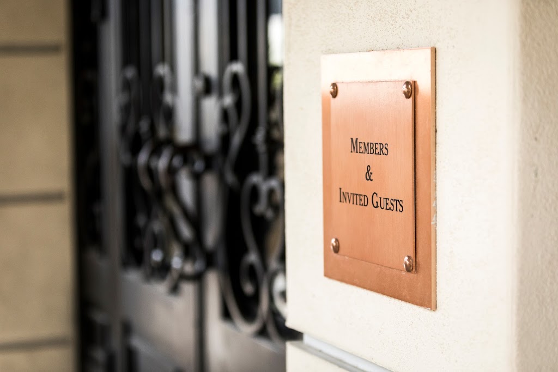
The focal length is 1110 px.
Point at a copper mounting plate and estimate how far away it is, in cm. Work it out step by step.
Pixel: (390, 172)
Endpoints: (375, 52), (386, 293)
Size in the image = √((386 − 375)² + (293 − 52)²) = 241 px
Real size ≈ 30.0 cm
Depth = focal length × real size / size in the image = 1110 × 30.0 / 241 = 138.2 cm
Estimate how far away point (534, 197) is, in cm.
124.2
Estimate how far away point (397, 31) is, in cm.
135.4
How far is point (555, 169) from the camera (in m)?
1.250
